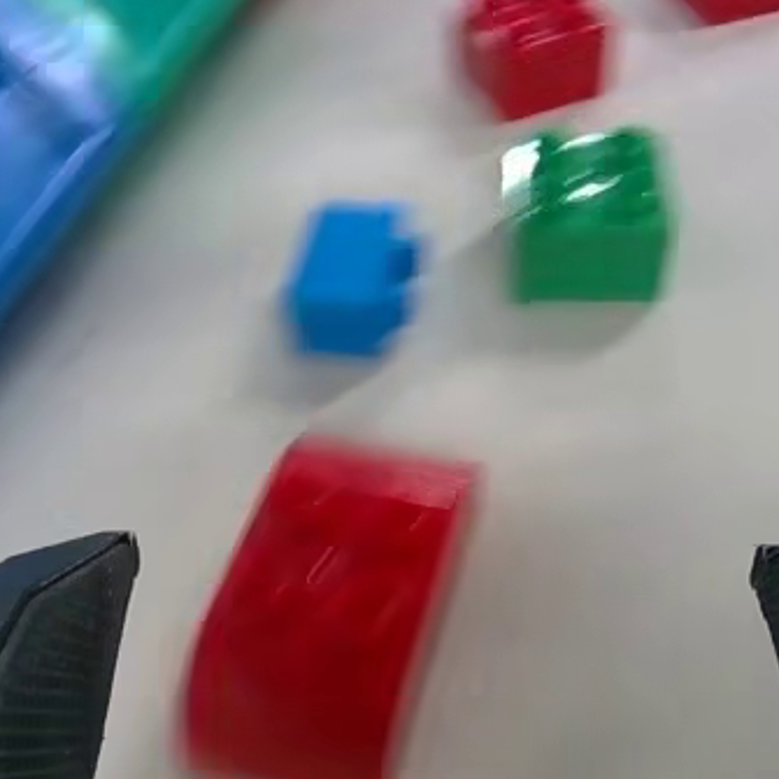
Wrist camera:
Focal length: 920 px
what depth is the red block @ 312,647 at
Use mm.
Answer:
131 mm.
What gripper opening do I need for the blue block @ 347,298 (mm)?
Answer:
24 mm.
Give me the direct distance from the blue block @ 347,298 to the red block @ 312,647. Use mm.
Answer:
81 mm.
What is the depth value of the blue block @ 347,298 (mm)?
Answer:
183 mm.
